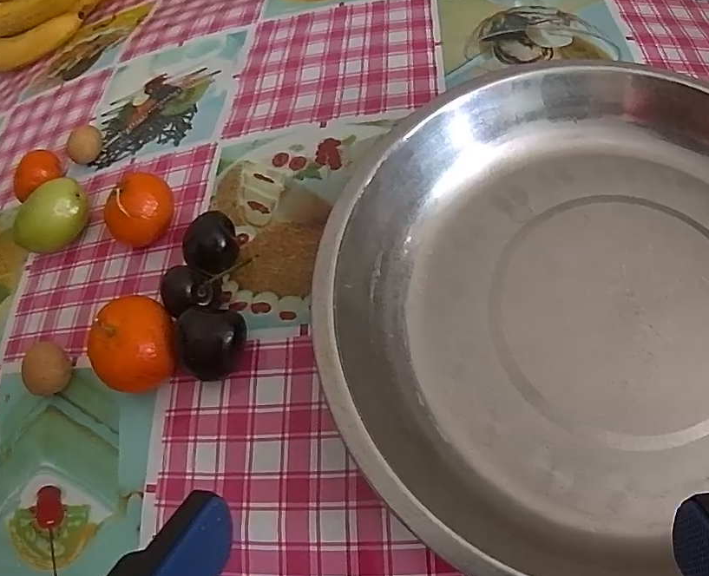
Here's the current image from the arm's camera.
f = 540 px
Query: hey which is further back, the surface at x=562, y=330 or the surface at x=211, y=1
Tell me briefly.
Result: The surface at x=211, y=1 sits farther back.
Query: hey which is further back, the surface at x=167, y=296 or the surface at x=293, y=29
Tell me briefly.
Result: The surface at x=293, y=29 sits farther back.
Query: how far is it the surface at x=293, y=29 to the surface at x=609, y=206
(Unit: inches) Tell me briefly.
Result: About 9.7 inches.
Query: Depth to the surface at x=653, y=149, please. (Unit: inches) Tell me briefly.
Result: Approximately 8.7 inches.
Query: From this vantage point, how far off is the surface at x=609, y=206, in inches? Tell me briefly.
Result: Roughly 8.4 inches.
